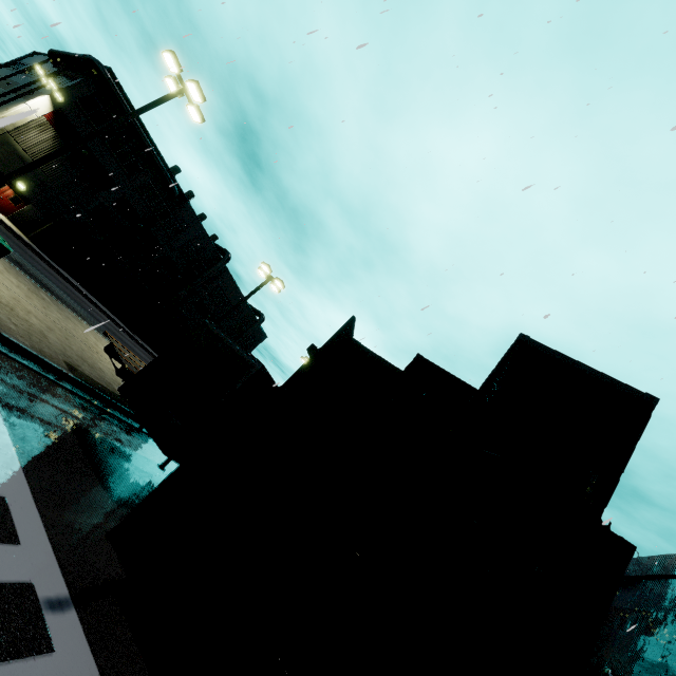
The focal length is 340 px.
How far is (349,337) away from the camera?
618cm

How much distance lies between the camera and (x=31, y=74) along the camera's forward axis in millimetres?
35500

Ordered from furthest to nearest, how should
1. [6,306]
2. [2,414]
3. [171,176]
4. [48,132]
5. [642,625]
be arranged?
[171,176], [48,132], [642,625], [6,306], [2,414]

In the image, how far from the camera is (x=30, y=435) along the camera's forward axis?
636 cm

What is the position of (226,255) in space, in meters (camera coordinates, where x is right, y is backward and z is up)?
(-15.25, -46.25, 11.35)

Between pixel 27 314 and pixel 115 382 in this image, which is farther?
pixel 115 382

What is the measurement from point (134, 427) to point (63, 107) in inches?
1289

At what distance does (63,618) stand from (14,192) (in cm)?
3897

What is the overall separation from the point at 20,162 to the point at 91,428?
109ft

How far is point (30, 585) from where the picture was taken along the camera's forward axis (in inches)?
153

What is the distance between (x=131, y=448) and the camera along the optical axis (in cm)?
1020

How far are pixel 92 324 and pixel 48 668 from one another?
24574 millimetres

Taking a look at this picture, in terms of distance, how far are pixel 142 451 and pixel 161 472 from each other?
0.93 m

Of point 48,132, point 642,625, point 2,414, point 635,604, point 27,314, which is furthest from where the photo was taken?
point 48,132

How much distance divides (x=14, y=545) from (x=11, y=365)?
5.78 meters

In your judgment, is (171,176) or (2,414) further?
(171,176)

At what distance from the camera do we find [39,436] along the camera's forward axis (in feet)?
21.6

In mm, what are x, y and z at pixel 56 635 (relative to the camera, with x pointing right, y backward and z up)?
(-3061, -3676, -3234)

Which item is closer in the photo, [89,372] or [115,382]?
[89,372]

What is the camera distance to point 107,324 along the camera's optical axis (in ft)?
98.5

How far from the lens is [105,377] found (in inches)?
519

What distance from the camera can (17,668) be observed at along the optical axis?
3127 mm

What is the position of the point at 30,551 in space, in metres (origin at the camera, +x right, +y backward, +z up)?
(-3.88, -4.26, -2.70)
